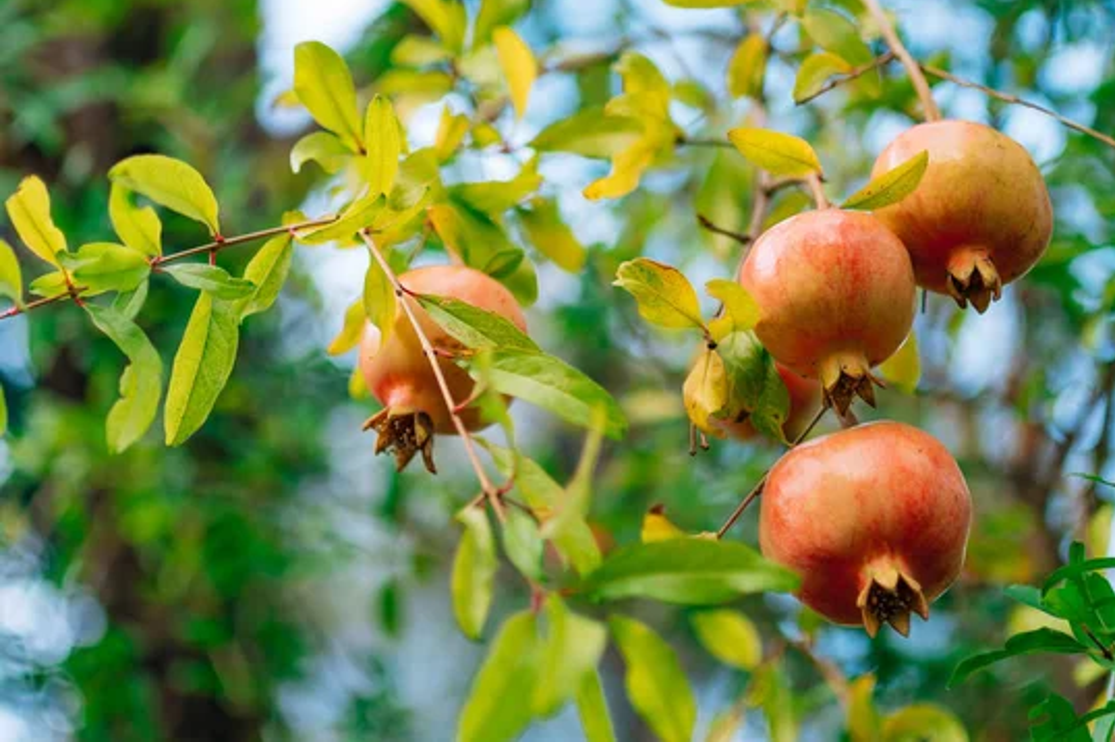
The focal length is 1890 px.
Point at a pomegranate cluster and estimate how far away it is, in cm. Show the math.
Pixel: (848, 328)
Opposite edges: (832, 618), (944, 121)
Apparent size = √((944 − 832)² + (618 − 121)²) = 509 px
Real size ≈ 19.7 cm
Depth = focal length × real size ÷ apparent size = 1890 × 19.7 ÷ 509 = 73.1 cm
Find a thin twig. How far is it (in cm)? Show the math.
Pixel: (436, 372)
Opposite edges: (365, 231), (502, 519)
Apparent size = √((502 − 365)² + (519 − 231)²) = 319 px
Real size ≈ 11.3 cm
Depth = focal length × real size ÷ apparent size = 1890 × 11.3 ÷ 319 = 66.9 cm
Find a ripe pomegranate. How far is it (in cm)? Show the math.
Pixel: (869, 523)
Opposite edges: (765, 483), (962, 560)
Apparent size = √((962 − 765)² + (560 − 483)²) = 212 px
Real size ≈ 8.1 cm
Depth = focal length × real size ÷ apparent size = 1890 × 8.1 ÷ 212 = 72.2 cm
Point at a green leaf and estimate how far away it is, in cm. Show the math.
Pixel: (687, 573)
Opposite edges: (583, 583), (796, 575)
Apparent size = √((796 − 583)² + (583 − 575)²) = 213 px
Real size ≈ 7.1 cm
Depth = focal length × real size ÷ apparent size = 1890 × 7.1 ÷ 213 = 63.0 cm
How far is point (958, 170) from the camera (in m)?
0.751
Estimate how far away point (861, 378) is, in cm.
73.7
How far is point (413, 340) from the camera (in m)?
0.778
